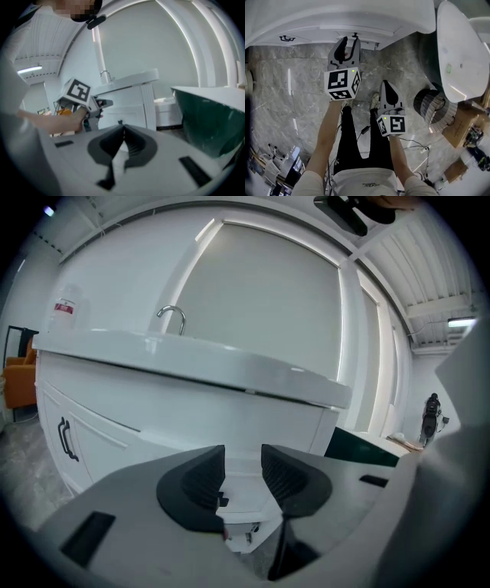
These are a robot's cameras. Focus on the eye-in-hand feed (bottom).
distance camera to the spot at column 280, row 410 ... 165 mm
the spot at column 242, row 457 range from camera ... 160 mm
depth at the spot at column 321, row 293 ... 827 mm
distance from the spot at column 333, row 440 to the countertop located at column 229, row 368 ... 408 mm
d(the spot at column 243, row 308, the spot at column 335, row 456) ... 975 mm
